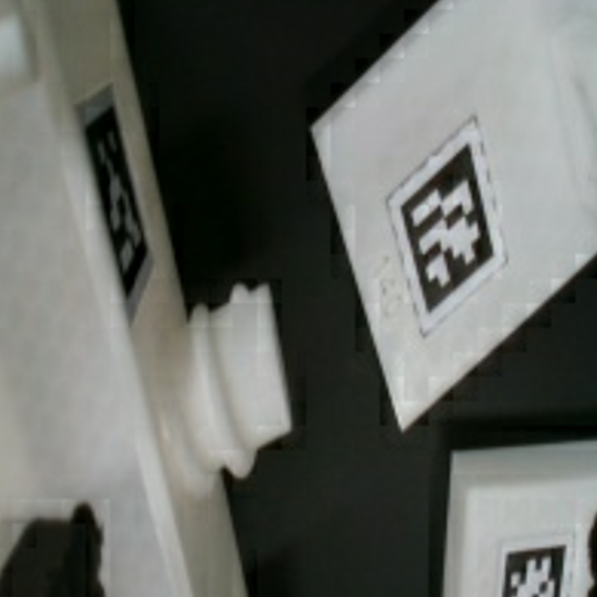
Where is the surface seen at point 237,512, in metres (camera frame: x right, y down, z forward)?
(-0.019, 0.038, 0.153)

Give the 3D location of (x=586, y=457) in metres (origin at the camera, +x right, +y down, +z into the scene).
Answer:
(0.092, 0.029, 0.153)

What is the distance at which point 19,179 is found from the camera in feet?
0.415

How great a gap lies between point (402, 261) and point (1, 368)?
0.363ft

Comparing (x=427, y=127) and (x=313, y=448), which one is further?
(x=313, y=448)

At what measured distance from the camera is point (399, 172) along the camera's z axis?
4.91 inches

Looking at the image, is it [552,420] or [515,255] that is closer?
[515,255]

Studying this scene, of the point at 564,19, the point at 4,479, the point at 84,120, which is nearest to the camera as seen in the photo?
the point at 84,120

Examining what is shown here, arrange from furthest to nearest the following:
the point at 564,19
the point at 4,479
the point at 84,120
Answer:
the point at 4,479 > the point at 564,19 > the point at 84,120

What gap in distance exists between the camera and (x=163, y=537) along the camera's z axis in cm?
10.0

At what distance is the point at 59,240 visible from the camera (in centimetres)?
13.0

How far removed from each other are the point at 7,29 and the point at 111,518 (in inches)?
3.91

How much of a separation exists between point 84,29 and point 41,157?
0.121ft

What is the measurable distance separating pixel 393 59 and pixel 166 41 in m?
0.058

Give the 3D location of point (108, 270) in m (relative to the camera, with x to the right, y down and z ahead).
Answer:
(-0.034, -0.003, 0.089)

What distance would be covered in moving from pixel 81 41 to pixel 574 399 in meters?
0.152

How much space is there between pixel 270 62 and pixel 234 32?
0.010m

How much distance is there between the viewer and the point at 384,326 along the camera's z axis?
0.132 m

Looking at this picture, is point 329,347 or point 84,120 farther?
point 329,347

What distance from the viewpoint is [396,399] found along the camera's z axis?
136 mm

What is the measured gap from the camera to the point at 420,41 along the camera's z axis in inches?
4.75

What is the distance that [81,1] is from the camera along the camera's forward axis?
0.326 feet

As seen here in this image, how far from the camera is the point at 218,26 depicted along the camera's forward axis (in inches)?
4.94
